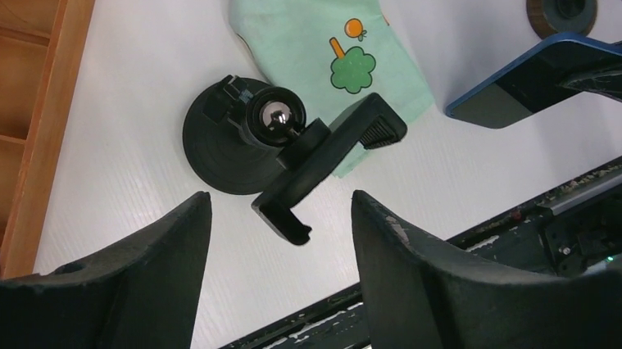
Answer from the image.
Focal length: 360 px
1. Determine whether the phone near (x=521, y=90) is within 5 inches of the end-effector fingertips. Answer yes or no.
no
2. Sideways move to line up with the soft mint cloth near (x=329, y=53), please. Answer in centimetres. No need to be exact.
right 5 centimetres
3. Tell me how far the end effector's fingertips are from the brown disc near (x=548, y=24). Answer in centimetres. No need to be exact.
43 centimetres
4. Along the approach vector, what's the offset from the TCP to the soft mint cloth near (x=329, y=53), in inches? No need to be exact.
9 inches
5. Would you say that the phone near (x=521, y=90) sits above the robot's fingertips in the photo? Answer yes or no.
yes
